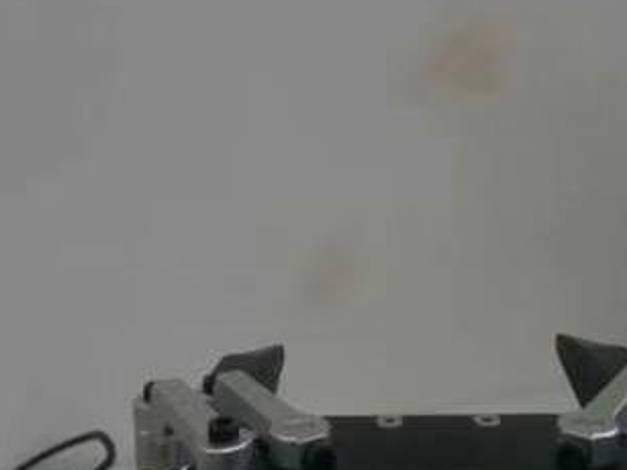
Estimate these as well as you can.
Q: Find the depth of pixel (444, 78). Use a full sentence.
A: From the viewpoint of this photo, pixel (444, 78) is 61.2 centimetres away.
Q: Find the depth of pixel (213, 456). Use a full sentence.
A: From the viewpoint of this photo, pixel (213, 456) is 14.8 centimetres away.
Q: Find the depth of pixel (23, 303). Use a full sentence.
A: From the viewpoint of this photo, pixel (23, 303) is 63.6 centimetres away.
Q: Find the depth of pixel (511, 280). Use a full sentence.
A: From the viewpoint of this photo, pixel (511, 280) is 63.6 centimetres away.
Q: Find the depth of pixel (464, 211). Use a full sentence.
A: From the viewpoint of this photo, pixel (464, 211) is 62.7 centimetres away.
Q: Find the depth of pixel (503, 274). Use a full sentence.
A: From the viewpoint of this photo, pixel (503, 274) is 63.5 centimetres away.
